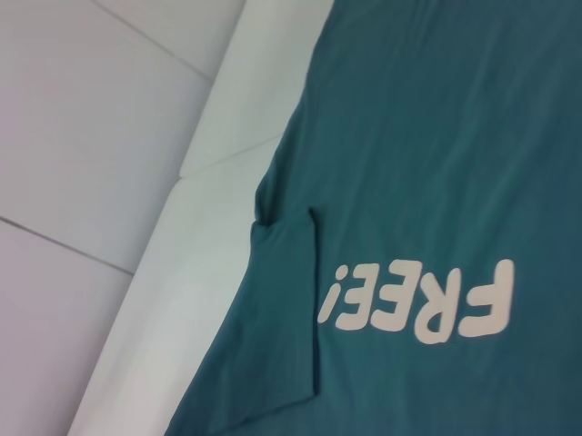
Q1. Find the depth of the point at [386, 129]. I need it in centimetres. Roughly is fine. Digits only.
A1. 50

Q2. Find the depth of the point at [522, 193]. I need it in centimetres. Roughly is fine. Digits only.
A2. 35

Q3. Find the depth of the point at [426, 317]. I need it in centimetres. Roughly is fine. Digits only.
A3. 37

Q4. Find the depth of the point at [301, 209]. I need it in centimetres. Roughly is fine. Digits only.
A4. 55

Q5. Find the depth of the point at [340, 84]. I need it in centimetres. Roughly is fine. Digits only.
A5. 60

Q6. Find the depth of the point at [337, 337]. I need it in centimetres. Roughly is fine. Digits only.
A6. 43

